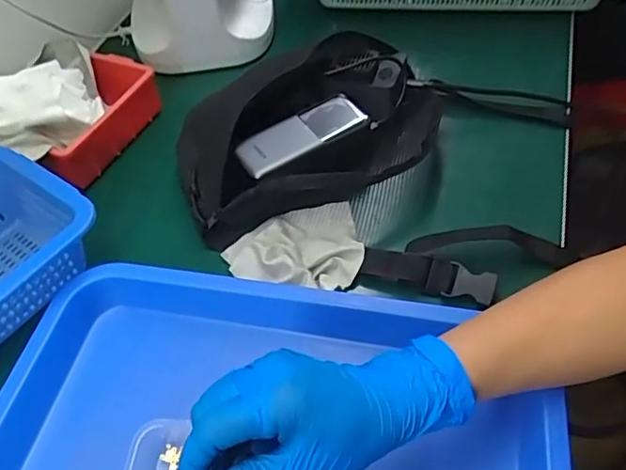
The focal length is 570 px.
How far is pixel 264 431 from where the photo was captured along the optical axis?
27.0cm

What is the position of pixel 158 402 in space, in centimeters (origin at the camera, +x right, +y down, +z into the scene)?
(-12.6, 13.6, 46.0)

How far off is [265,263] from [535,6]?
20.13 inches

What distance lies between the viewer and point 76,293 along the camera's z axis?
1.479 ft

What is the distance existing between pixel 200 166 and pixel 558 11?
0.51m

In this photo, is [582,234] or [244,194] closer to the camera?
[244,194]

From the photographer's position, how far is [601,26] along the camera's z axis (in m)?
0.97

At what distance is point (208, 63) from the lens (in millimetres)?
674

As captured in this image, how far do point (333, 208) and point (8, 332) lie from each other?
296mm

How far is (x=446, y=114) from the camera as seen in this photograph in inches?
24.08

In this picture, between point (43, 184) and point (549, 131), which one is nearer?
point (43, 184)

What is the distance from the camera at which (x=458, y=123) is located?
613 millimetres

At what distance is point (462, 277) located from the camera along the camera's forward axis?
458 millimetres

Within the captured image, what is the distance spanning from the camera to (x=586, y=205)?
612 millimetres

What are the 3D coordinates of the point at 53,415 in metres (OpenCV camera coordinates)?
(-0.204, 0.142, 0.444)

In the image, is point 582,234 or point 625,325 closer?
point 625,325

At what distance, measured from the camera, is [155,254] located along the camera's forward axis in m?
0.69

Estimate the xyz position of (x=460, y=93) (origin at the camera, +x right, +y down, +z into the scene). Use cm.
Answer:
(15.6, -15.0, 60.0)

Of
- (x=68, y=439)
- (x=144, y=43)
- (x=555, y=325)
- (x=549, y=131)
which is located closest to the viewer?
(x=555, y=325)

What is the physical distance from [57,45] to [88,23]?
19.8cm

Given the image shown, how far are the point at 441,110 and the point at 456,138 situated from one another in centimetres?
3.5

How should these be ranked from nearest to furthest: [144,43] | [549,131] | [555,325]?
[555,325]
[549,131]
[144,43]

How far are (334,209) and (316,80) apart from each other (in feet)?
0.43
